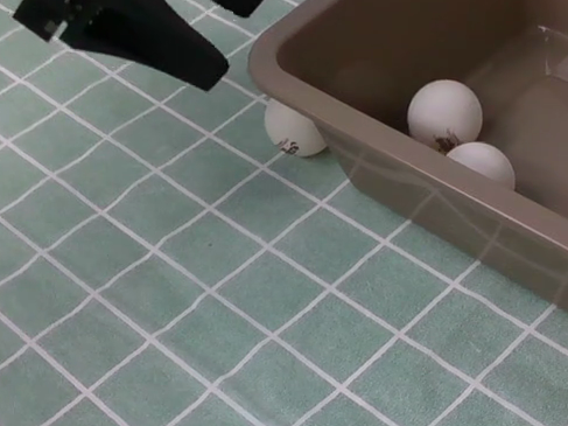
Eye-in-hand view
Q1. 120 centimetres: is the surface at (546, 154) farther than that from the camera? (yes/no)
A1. no

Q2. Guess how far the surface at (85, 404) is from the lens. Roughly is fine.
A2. approximately 51 centimetres

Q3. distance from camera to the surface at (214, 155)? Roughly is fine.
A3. approximately 62 centimetres

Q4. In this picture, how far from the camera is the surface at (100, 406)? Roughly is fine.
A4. approximately 51 centimetres

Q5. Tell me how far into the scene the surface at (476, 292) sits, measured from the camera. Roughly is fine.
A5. approximately 51 centimetres

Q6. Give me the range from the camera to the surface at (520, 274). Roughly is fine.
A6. approximately 49 centimetres

